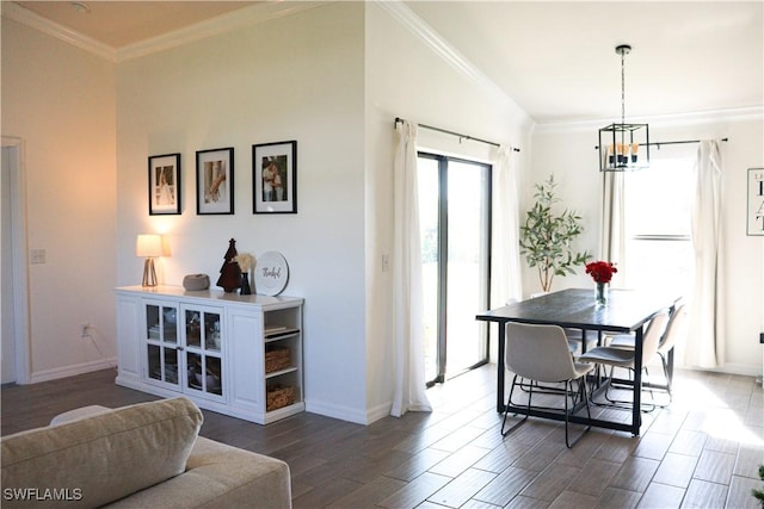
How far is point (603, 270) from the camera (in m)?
4.777
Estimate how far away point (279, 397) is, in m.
4.236
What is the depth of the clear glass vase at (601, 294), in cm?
480.9
